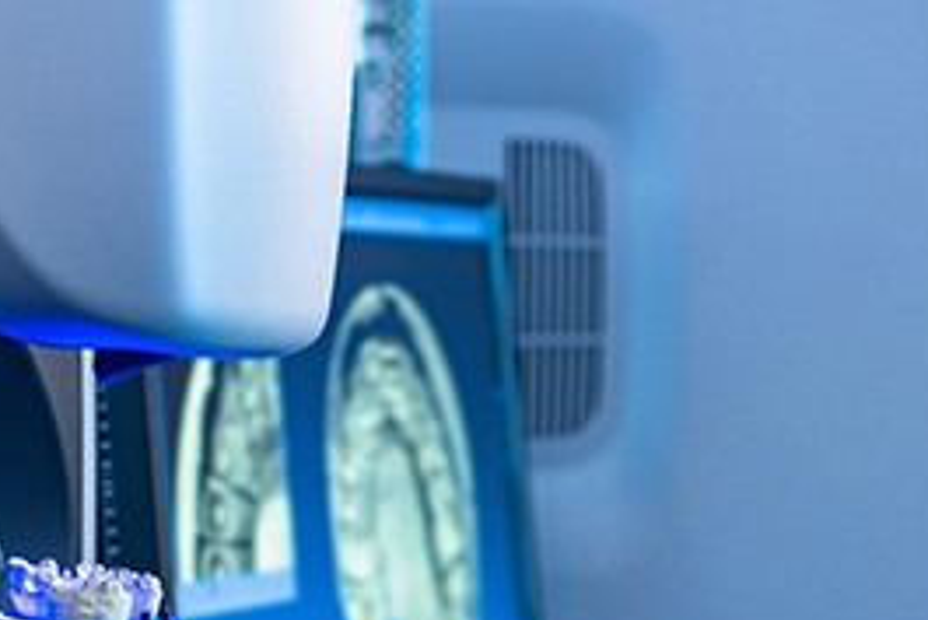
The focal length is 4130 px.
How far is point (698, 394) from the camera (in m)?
2.64
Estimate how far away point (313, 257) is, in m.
1.64
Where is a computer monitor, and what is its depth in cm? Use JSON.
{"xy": [337, 544], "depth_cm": 236.0}
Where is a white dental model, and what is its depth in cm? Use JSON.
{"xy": [82, 593], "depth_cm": 165.5}
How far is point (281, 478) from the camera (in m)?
2.31
